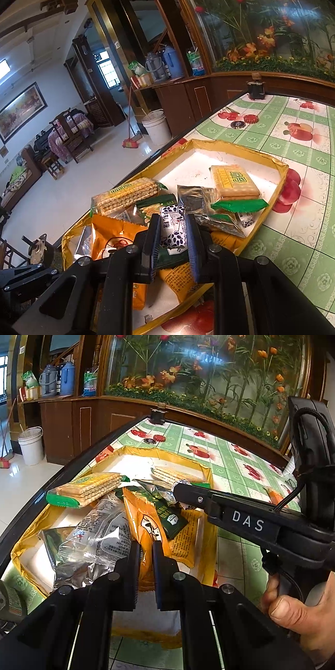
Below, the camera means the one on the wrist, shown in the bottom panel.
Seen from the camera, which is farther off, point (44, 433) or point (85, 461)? point (44, 433)
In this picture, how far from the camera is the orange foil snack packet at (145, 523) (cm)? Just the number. 12.9
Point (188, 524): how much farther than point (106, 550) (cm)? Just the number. 8.6
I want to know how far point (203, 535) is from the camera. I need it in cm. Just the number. 20.6
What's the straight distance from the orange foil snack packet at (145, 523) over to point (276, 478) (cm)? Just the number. 63.5
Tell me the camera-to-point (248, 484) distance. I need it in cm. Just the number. 40.3
